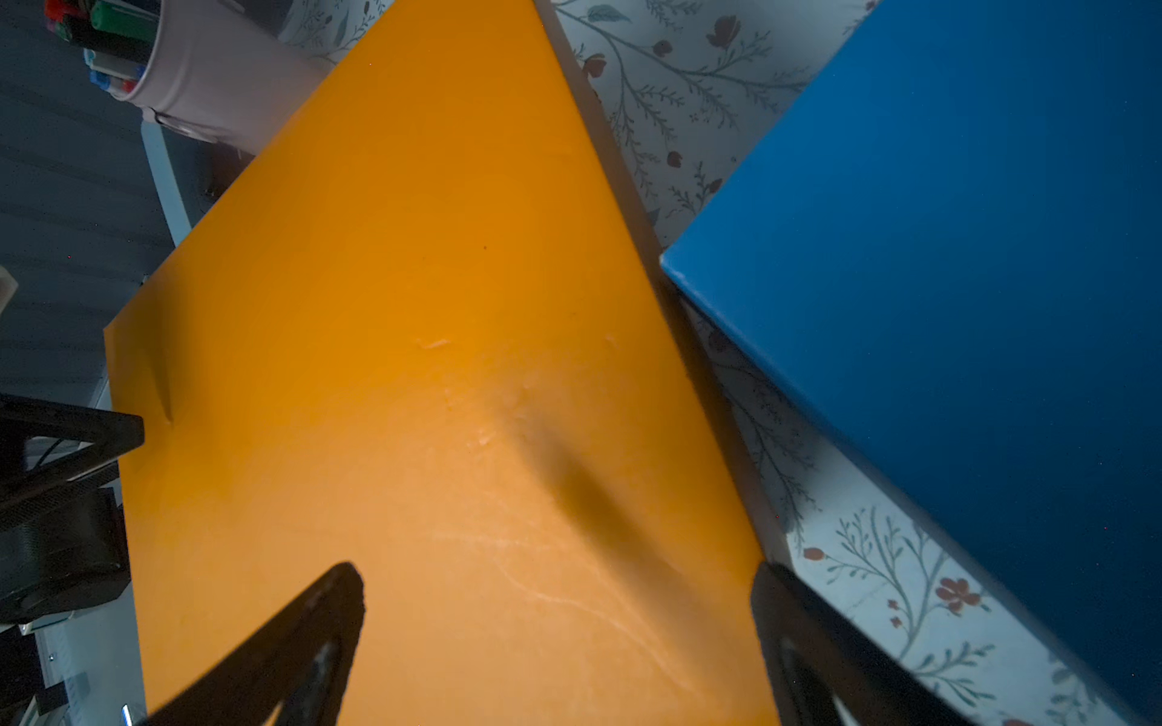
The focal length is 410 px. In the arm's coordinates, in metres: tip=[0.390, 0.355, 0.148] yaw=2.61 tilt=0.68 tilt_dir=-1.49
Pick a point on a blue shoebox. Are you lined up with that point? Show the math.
Blue shoebox: pixel (943, 283)
Where the gripper would land, going straight down: (600, 553)
Error right in the picture ≈ 0.077 m
Error up in the picture ≈ 0.065 m
Picture right, in the arm's axes = (cos(yaw), sin(yaw)) = (cos(2.61), sin(2.61)) = (-0.862, 0.507)
Picture up, in the arm's axes = (-sin(yaw), cos(yaw)) = (-0.507, -0.862)
Move = error right · picture right + error up · picture up = 0.077 · (-0.862, 0.507) + 0.065 · (-0.507, -0.862) = (-0.099, -0.017) m
Target = tip + move = (0.390, 0.355) + (-0.099, -0.017) = (0.291, 0.338) m
Distance to move = √((-0.099)² + (-0.017)²) = 0.100 m
Lined up (within 0.02 m)? 0.100 ≥ 0.02, so no
